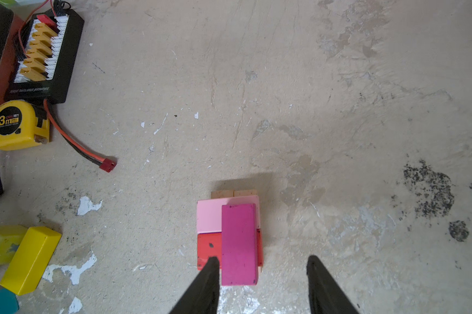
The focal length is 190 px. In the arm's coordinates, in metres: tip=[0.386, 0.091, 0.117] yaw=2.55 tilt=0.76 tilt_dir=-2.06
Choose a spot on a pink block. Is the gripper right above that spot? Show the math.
Pink block: pixel (239, 231)
Spot straight below the gripper: (269, 243)
Offset right in the image ≈ -0.023 m
Offset up in the image ≈ 0.014 m
Image right, in the arm's axes = (cos(yaw), sin(yaw)) = (cos(2.55), sin(2.55)) = (-0.830, 0.558)
Image up, in the arm's axes = (-sin(yaw), cos(yaw)) = (-0.558, -0.830)
Move = offset right × image right + offset up × image up = -0.023 × (-0.830, 0.558) + 0.014 × (-0.558, -0.830) = (0.011, -0.024) m
Target = tip + move = (0.386, 0.091) + (0.011, -0.024) = (0.397, 0.067) m
Length of the move = √(0.011² + (-0.024)²) = 0.026 m
Lined up (within 0.02 m)? 0.026 ≥ 0.02, so no
